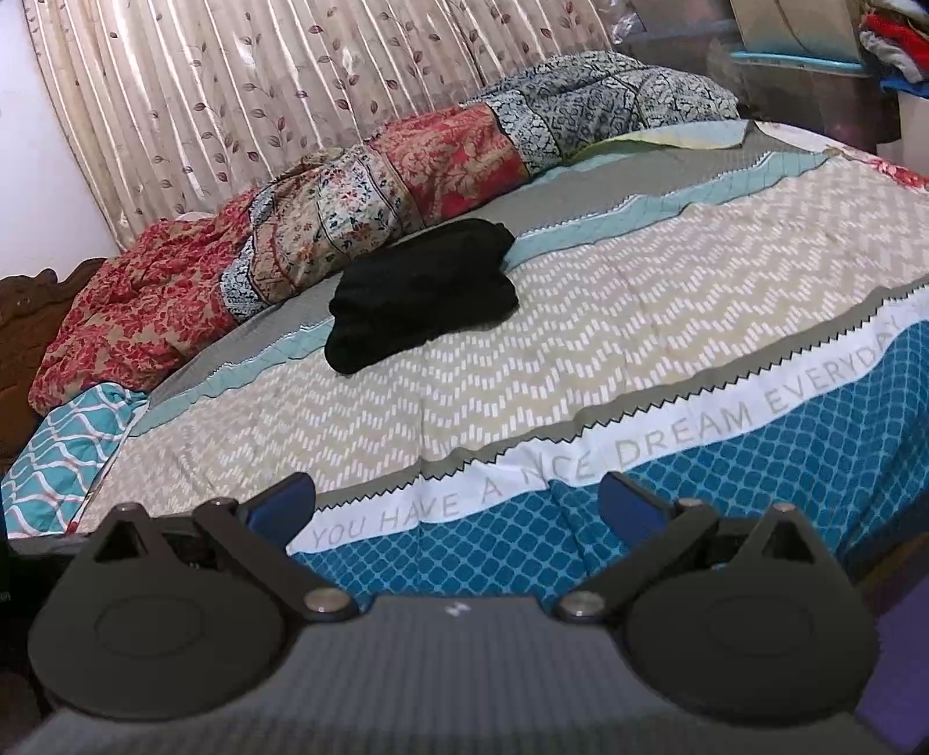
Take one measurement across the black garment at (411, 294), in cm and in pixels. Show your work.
Actual size ≈ 19.4 cm
Edges: (334, 322), (501, 262)
Size in the image = √((501 − 334)² + (322 − 262)²) = 177 px
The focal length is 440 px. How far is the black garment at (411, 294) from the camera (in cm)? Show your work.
Depth = focal length × actual size ÷ size in the image = 440 × 19.4 ÷ 177 = 48.2 cm
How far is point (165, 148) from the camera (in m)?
1.09
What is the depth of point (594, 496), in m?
0.23
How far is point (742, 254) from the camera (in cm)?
33.4
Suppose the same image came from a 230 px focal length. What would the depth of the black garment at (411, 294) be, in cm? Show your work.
Depth = focal length × actual size ÷ size in the image = 230 × 19.4 ÷ 177 = 25.2 cm
